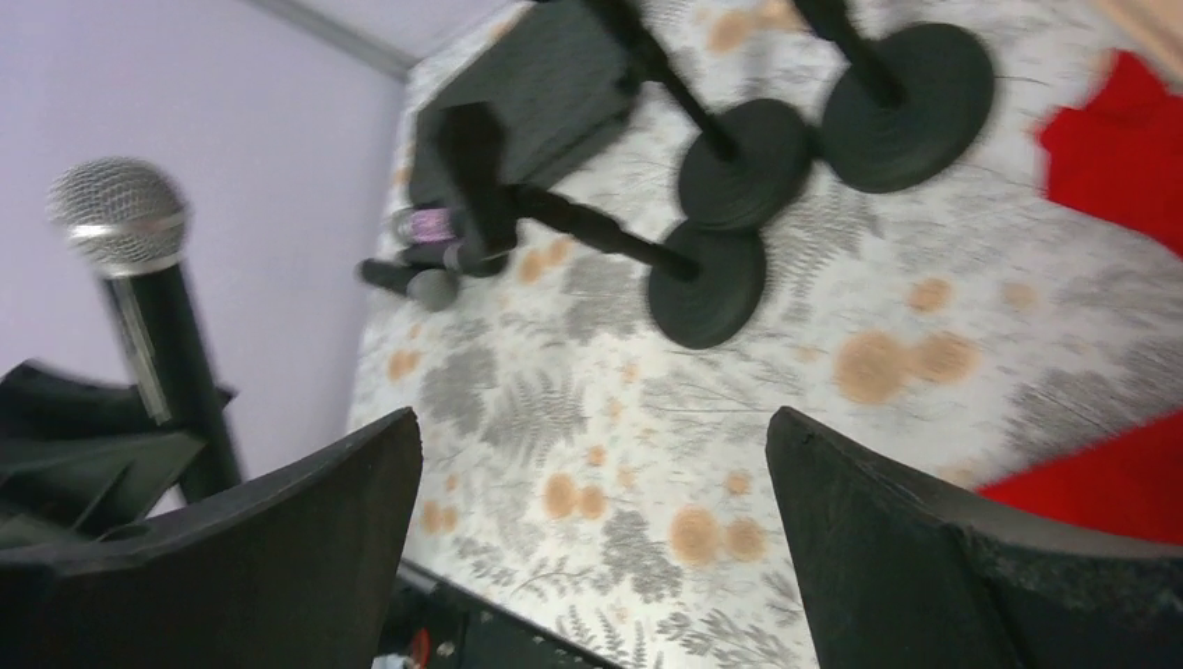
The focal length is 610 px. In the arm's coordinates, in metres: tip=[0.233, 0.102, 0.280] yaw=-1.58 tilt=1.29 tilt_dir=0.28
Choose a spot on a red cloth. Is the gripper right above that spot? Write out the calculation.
Red cloth: at (1111, 488)
Spot straight below the gripper: (942, 472)
Gap right in the image: about 0.072 m
Gap up in the image: about -0.012 m
Image right, in the arm's axes = (cos(yaw), sin(yaw)) = (cos(-1.58), sin(-1.58)) = (-0.009, -1.000)
Image up, in the arm's axes = (-sin(yaw), cos(yaw)) = (1.000, -0.009)
Move = gap right * image right + gap up * image up = 0.072 * (-0.009, -1.000) + (-0.012) * (1.000, -0.009) = (-0.013, -0.072) m
Goal = tip + move = (0.233, 0.102) + (-0.013, -0.072) = (0.220, 0.030) m
Distance to move = sqrt((-0.013)^2 + (-0.072)^2) = 0.073 m
Lined up (within 0.02 m)? 0.073 >= 0.02, so no
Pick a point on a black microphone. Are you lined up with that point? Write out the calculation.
Black microphone: at (116, 202)
Spot straight below the gripper: (942, 472)
Gap right in the image: about -0.213 m
Gap up in the image: about 0.111 m
Image right, in the arm's axes = (cos(yaw), sin(yaw)) = (cos(-1.58), sin(-1.58)) = (-0.009, -1.000)
Image up, in the arm's axes = (-sin(yaw), cos(yaw)) = (1.000, -0.009)
Move = gap right * image right + gap up * image up = -0.213 * (-0.009, -1.000) + 0.111 * (1.000, -0.009) = (0.113, 0.212) m
Goal = tip + move = (0.233, 0.102) + (0.113, 0.212) = (0.346, 0.314) m
Distance to move = sqrt(0.113^2 + 0.212^2) = 0.240 m
Lined up (within 0.02 m)? 0.240 >= 0.02, so no
